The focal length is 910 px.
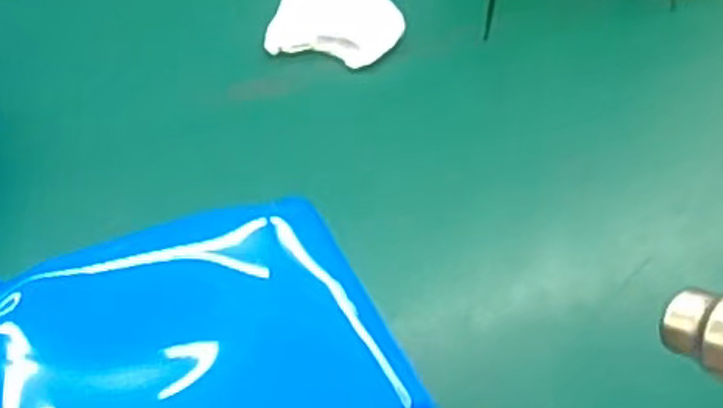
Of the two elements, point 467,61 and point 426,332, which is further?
point 467,61

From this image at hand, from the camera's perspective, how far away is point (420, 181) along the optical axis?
1.932 ft

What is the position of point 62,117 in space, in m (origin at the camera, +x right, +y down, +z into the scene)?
(-0.200, -0.058, 0.592)

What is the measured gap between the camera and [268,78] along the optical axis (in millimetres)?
641

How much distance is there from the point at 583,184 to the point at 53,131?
13.39 inches

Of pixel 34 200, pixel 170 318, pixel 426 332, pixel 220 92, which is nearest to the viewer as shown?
pixel 170 318

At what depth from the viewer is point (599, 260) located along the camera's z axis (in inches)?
20.78

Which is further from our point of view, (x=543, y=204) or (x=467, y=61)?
(x=467, y=61)

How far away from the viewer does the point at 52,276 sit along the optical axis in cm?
31.7

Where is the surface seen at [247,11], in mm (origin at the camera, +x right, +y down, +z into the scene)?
(-88, -149, 701)

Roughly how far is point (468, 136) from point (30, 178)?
0.286m

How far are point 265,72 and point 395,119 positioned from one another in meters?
0.101

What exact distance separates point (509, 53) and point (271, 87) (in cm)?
16.7

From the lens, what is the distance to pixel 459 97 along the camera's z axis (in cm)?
62.8

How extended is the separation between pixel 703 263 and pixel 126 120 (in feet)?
1.199

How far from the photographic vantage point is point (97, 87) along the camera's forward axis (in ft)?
2.007

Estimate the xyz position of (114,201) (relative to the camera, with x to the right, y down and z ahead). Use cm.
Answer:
(-15.8, -0.2, 57.0)

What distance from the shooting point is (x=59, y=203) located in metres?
0.557

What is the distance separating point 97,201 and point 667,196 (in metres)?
0.351

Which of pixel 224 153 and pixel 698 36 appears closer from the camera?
pixel 224 153

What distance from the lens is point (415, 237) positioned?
544 mm

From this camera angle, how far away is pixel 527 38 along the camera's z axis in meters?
0.661

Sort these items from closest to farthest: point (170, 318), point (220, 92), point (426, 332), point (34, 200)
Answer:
point (170, 318) → point (426, 332) → point (34, 200) → point (220, 92)
